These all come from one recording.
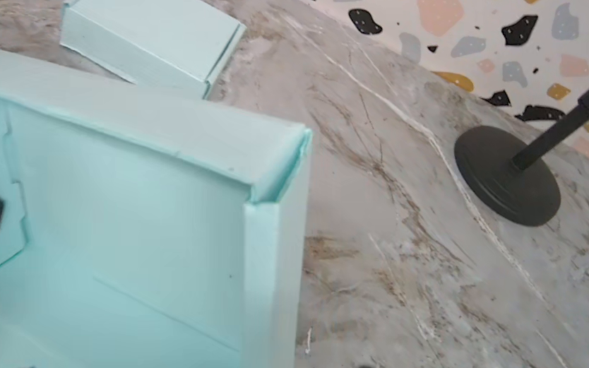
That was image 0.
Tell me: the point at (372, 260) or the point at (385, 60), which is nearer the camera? point at (372, 260)
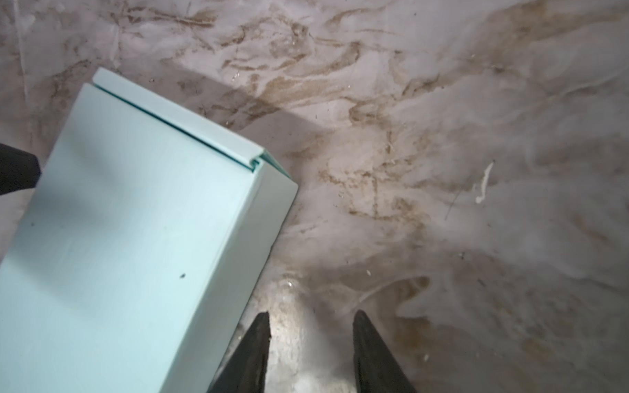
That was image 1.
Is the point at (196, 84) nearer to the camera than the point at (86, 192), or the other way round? point at (86, 192)
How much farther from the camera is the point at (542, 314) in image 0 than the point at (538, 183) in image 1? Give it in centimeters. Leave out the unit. 39.5
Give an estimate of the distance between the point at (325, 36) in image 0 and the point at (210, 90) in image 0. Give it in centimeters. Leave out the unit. 22.6
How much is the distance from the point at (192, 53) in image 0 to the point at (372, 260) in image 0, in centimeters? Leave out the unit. 23.5
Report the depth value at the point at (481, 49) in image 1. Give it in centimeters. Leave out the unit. 11.2
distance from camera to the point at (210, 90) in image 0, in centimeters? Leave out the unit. 42.6
